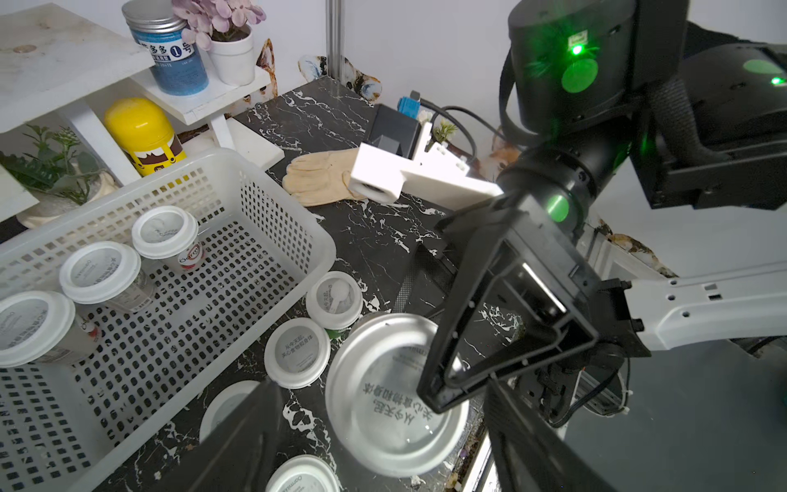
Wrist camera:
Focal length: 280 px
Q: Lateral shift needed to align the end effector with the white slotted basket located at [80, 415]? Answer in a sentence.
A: Centering the tool tip on the white slotted basket calls for a sideways translation of 13.1 inches to the left.
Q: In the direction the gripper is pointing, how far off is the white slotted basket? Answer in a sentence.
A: For the fingertips to be even with the white slotted basket, the arm must advance 4.9 inches.
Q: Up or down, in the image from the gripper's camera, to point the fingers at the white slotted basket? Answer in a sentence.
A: To point straight at the white slotted basket, the robot's hand shifts in its camera picture down.
